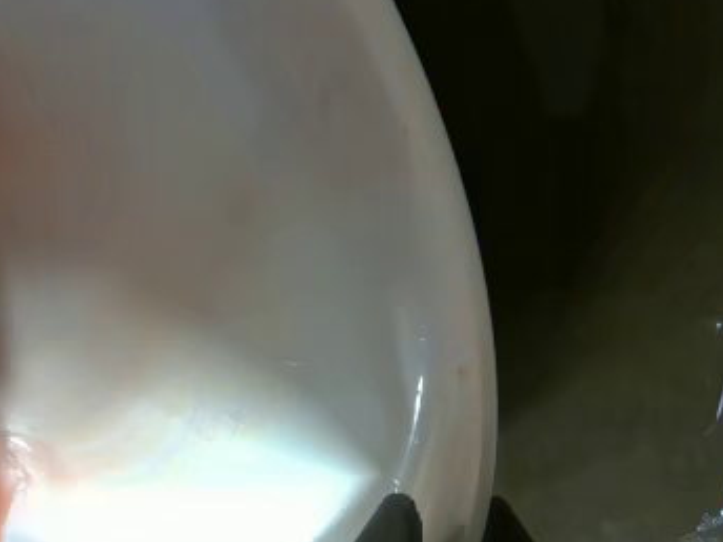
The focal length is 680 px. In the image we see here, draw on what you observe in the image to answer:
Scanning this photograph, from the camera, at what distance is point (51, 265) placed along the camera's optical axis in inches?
4.85

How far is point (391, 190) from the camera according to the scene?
0.09 m

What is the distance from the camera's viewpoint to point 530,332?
0.10 meters

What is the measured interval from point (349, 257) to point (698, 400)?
53 millimetres

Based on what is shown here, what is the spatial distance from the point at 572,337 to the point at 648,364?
0.01 metres

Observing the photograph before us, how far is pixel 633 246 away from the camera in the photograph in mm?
85

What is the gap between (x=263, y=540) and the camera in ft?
0.43

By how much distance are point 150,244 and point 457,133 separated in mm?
54

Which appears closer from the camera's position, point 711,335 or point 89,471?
point 711,335

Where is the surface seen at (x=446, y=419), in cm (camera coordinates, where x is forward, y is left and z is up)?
(10.2, -1.3, -2.2)

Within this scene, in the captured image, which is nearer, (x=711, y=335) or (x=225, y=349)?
(x=711, y=335)

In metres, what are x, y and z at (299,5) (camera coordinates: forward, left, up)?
(0.088, 0.008, 0.034)

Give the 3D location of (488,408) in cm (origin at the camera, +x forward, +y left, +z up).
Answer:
(9.9, -1.9, -2.0)

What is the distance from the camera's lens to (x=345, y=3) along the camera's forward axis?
0.09m

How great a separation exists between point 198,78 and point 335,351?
0.146 ft

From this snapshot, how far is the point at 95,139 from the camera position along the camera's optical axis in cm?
10.8

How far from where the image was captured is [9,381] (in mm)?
135

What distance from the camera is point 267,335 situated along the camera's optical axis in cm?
11.1

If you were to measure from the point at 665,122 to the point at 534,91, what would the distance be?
0.02m

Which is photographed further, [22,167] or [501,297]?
[22,167]

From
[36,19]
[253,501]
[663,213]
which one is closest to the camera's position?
[663,213]

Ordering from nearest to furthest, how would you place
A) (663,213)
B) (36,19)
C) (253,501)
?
1. (663,213)
2. (36,19)
3. (253,501)

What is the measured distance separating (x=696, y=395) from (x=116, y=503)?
0.11 meters
